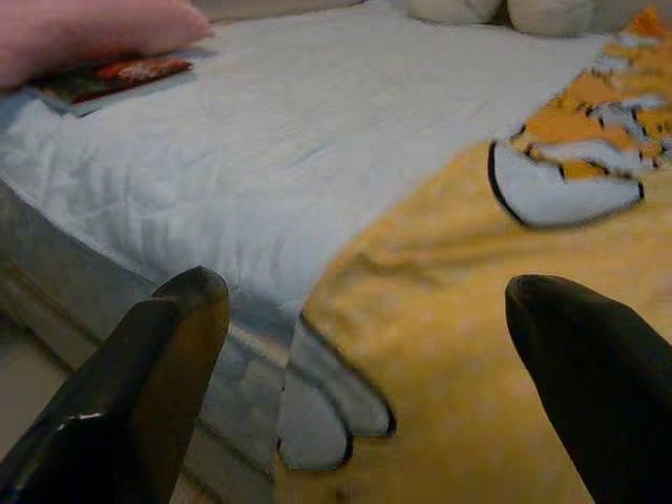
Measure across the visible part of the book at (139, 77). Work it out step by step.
True size ≈ 21.4 cm
Endpoints: (44, 101), (191, 64)
Size in the image = √((191 − 44)² + (101 − 64)²) = 152 px
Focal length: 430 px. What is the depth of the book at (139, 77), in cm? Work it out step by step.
Distance = focal length × true size ÷ size in the image = 430 × 21.4 ÷ 152 = 60.5 cm
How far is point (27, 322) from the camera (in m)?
0.771
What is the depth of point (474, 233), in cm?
33.4
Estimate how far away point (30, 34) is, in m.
0.566
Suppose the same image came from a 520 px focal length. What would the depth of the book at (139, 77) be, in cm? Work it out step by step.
Distance = focal length × true size ÷ size in the image = 520 × 21.4 ÷ 152 = 73.2 cm
